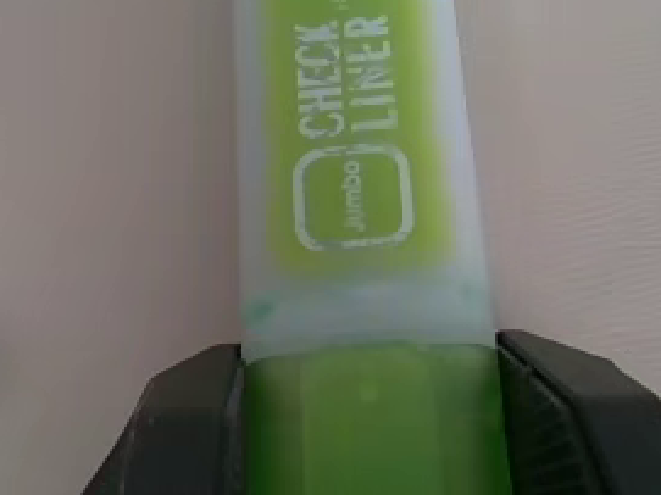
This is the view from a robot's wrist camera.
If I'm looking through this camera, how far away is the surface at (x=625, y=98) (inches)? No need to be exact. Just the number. 5
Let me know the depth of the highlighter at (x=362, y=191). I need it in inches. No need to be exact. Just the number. 4
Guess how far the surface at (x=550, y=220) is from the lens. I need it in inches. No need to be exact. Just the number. 4
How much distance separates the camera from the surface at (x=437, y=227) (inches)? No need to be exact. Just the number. 4
